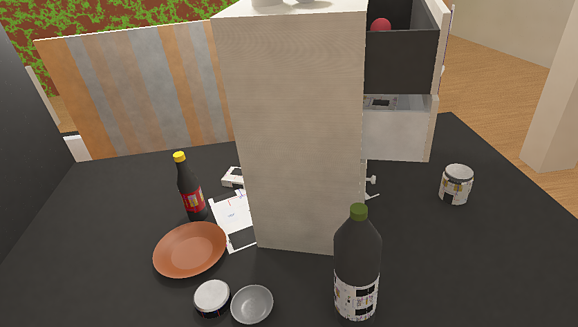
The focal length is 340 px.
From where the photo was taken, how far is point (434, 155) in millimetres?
1212

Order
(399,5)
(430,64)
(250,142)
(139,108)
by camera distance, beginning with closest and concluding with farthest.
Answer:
(430,64) → (250,142) → (399,5) → (139,108)

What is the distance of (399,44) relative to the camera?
0.56m

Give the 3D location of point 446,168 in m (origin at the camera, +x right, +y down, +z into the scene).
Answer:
(0.459, 0.014, 0.982)

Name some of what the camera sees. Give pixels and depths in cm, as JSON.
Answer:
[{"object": "bowl", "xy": [252, 304], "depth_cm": 78.5}, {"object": "bottle", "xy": [356, 269], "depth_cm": 60.1}, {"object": "plate", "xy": [189, 249], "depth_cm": 94.0}]

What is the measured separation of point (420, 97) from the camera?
2.314ft

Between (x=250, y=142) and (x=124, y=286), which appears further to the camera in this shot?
(x=124, y=286)

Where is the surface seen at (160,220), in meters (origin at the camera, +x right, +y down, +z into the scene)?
(-0.399, 0.179, 1.054)

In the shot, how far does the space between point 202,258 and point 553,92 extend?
6.667 ft

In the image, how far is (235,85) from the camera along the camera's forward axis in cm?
66.0

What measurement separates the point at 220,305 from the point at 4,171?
0.81 metres

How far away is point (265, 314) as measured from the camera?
0.76 m

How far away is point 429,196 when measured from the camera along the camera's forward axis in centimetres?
103.7

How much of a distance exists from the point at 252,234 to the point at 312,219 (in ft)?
0.76

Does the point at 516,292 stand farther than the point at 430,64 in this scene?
Yes

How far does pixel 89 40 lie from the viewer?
1286 millimetres

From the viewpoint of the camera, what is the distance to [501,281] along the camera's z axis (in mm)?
782

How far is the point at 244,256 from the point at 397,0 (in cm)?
80.1
